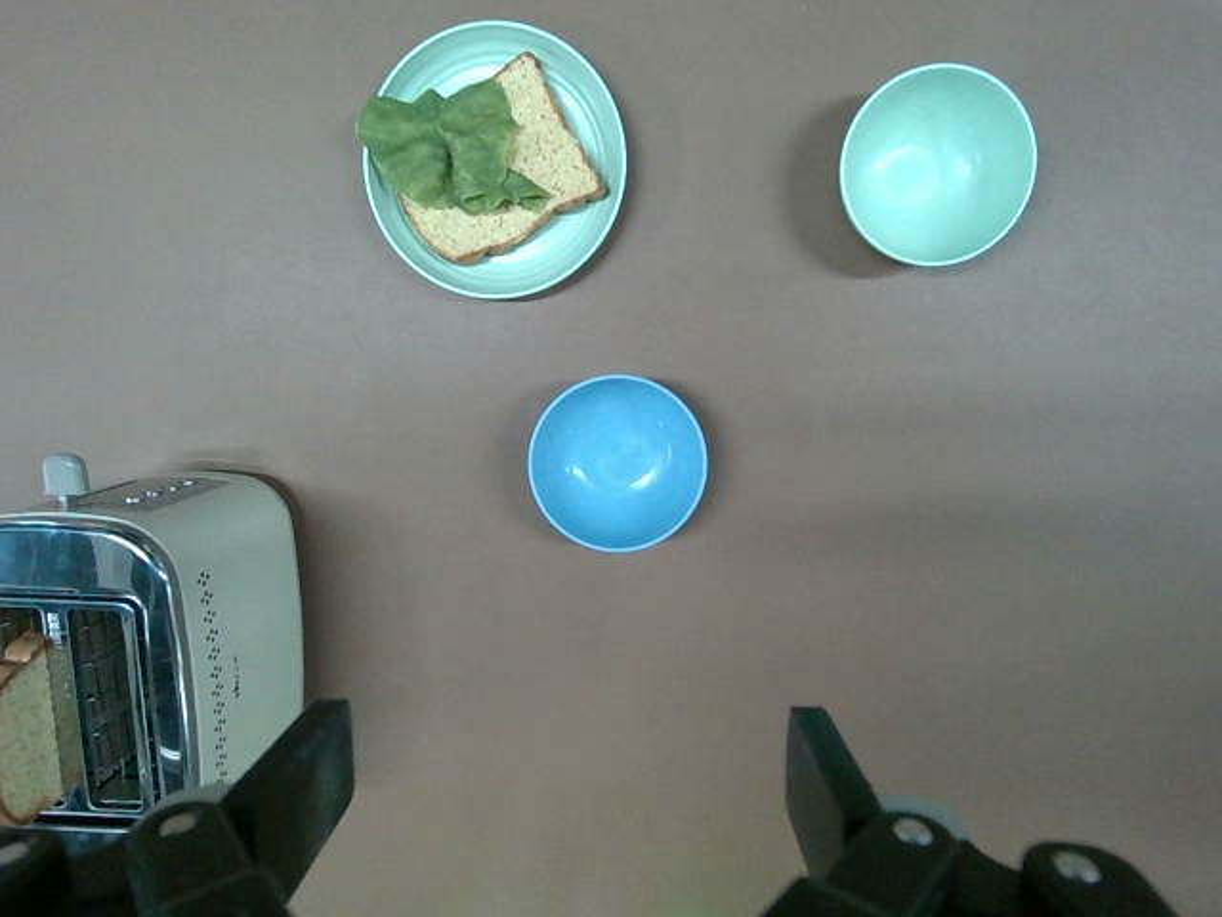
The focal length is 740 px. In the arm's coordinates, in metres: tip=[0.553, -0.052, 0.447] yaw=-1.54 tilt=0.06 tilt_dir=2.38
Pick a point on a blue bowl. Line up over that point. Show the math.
Blue bowl: pixel (617, 463)
Where the gripper would land: (628, 472)
Gap right in the picture ≈ -0.009 m
Gap up in the picture ≈ 0.007 m
Picture right, in the arm's axes = (cos(yaw), sin(yaw)) = (cos(-1.54), sin(-1.54)) = (0.031, -1.000)
Picture up, in the arm's axes = (-sin(yaw), cos(yaw)) = (1.000, 0.031)
Move = gap right × picture right + gap up × picture up = -0.009 × (0.031, -1.000) + 0.007 × (1.000, 0.031) = (0.007, 0.009) m
Goal = tip + move = (0.553, -0.052) + (0.007, 0.009) = (0.560, -0.043) m
Length of the move = √(0.007² + 0.009²) = 0.011 m
Lined up before the move (within 0.02 m)? 0.011 < 0.02, so yes
